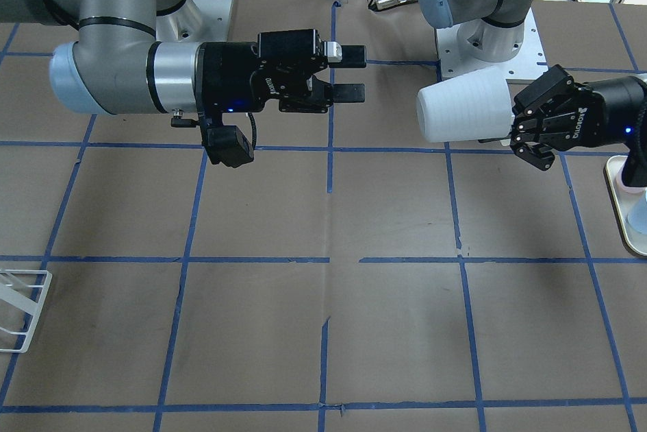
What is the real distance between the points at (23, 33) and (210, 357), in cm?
88.3
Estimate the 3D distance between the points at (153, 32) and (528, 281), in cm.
70.4
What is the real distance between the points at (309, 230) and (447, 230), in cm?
25.6
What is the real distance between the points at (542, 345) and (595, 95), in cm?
45.8
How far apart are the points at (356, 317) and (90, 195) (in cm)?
54.9
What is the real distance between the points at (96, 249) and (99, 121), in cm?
29.1
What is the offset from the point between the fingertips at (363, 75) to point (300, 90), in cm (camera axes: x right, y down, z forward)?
-7.0, 1.5, 0.6
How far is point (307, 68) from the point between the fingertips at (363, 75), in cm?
7.4
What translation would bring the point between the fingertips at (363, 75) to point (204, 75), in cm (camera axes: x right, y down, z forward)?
-16.1, 0.9, -3.9
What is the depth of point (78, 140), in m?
0.951
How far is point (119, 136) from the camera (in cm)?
96.1
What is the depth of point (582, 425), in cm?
73.9
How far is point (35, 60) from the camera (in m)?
1.051
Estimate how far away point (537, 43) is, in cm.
114.0
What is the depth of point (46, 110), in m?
0.982
